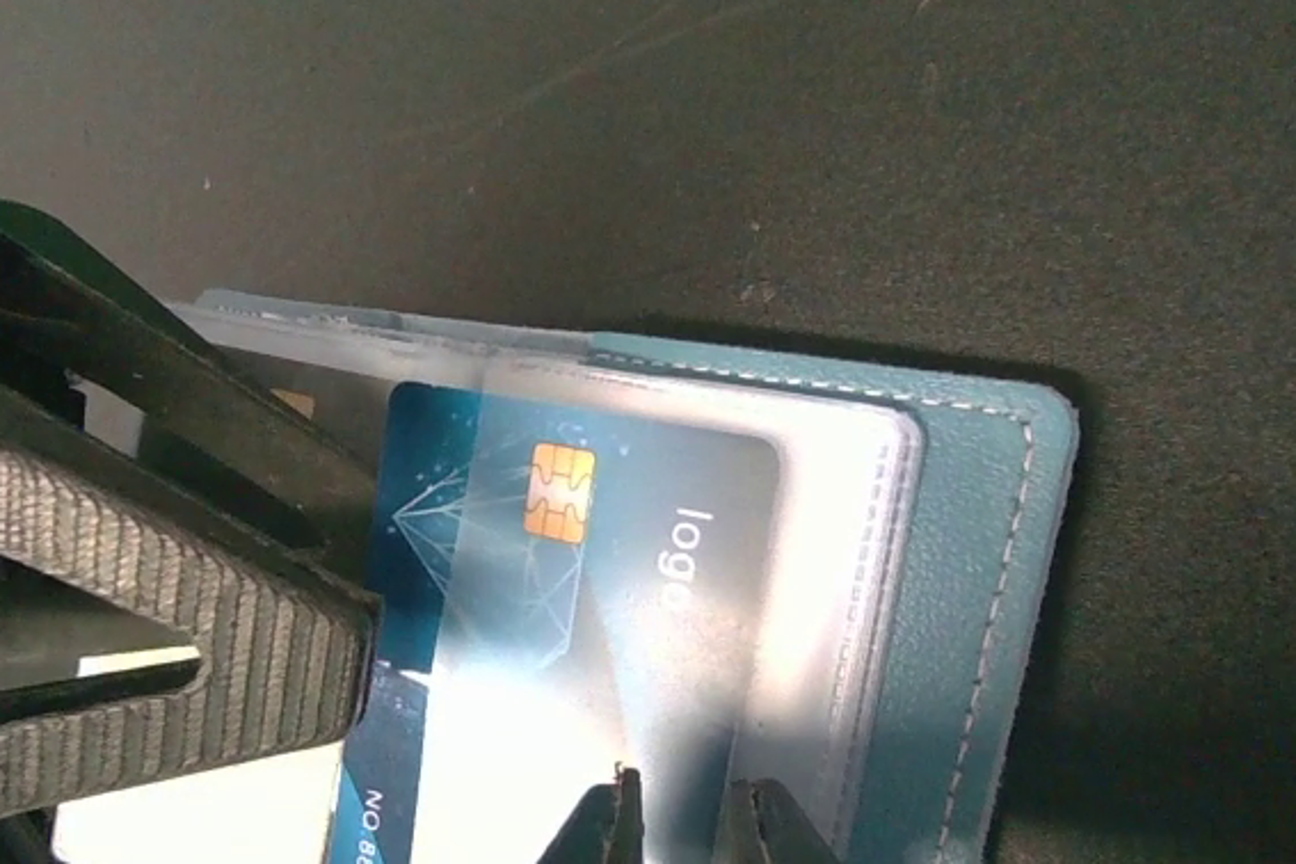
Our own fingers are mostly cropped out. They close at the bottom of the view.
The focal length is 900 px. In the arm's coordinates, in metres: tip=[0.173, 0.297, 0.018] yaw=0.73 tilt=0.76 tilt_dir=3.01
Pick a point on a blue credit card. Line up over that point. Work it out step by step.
Blue credit card: at (574, 552)
Going straight down, the gripper lands at: (696, 826)
Offset right in the picture ≈ -0.014 m
Offset up in the picture ≈ 0.031 m
Picture right, in the arm's axes = (cos(yaw), sin(yaw)) = (cos(0.73), sin(0.73)) = (0.745, 0.667)
Picture up, in the arm's axes = (-sin(yaw), cos(yaw)) = (-0.667, 0.745)
Move = offset right × picture right + offset up × picture up = -0.014 × (0.745, 0.667) + 0.031 × (-0.667, 0.745) = (-0.031, 0.014) m
Goal = tip + move = (0.173, 0.297) + (-0.031, 0.014) = (0.142, 0.311) m
Distance to move = √((-0.031)² + 0.014²) = 0.034 m
Already lined up (within 0.02 m)? 0.034 ≥ 0.02, so no
